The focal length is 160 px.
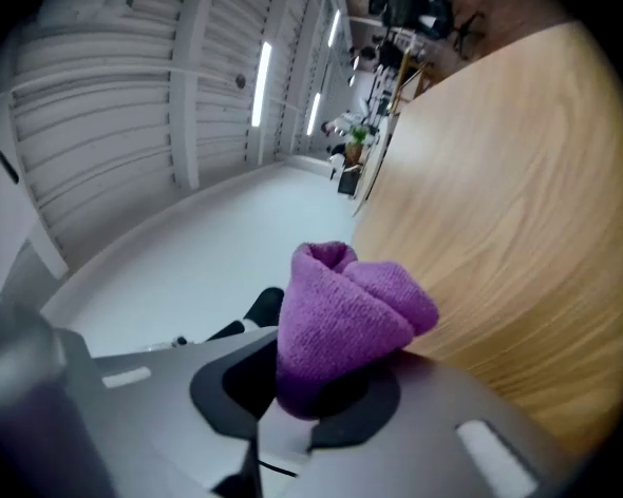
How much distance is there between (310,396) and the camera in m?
0.078

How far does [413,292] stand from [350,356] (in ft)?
0.156

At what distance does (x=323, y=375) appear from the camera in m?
0.073

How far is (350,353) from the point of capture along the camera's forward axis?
7.2cm

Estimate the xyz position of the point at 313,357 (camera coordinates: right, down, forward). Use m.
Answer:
(0.001, 0.057, 0.074)

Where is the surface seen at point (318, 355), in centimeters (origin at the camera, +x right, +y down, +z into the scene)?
(0.4, 5.5, 7.4)

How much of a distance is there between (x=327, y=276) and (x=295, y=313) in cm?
2.7

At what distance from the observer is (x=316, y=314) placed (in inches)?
2.99

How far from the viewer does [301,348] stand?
76 millimetres

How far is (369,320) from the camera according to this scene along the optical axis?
0.073 m

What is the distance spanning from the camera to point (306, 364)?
0.074 meters

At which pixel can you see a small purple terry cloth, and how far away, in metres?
(351, 313), 0.074 metres

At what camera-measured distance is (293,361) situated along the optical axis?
7.7 centimetres
